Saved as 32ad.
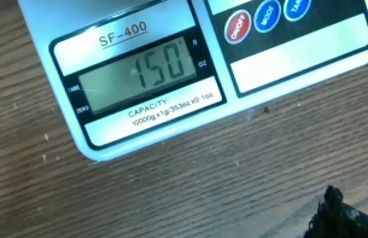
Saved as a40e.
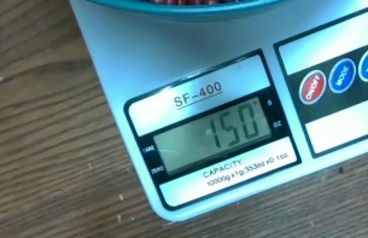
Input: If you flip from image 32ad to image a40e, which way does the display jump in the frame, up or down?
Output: down
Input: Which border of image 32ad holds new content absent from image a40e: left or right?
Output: right
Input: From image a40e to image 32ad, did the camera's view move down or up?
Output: down
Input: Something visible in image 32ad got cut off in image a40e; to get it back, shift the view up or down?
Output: down
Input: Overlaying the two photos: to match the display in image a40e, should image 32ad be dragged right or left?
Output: right
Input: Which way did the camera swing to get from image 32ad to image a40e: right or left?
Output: left
